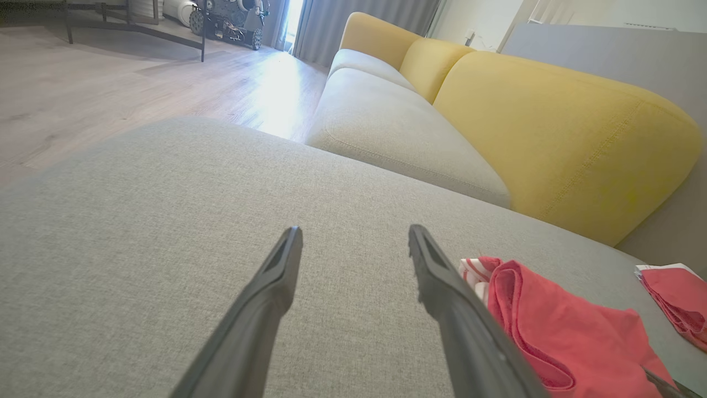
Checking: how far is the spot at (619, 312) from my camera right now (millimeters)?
272 millimeters
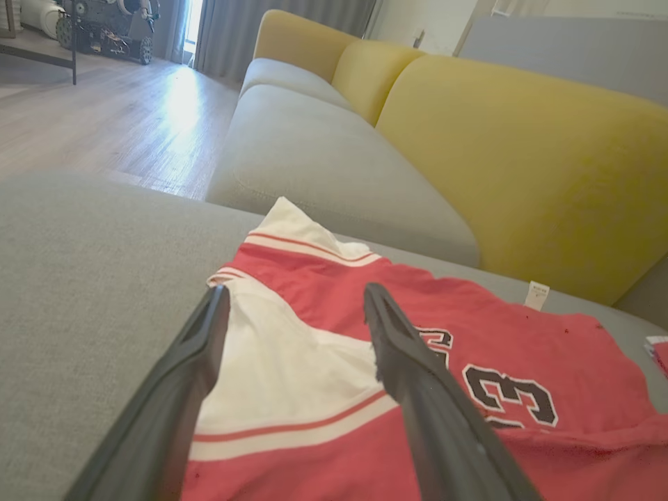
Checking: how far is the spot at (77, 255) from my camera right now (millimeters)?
251 millimeters
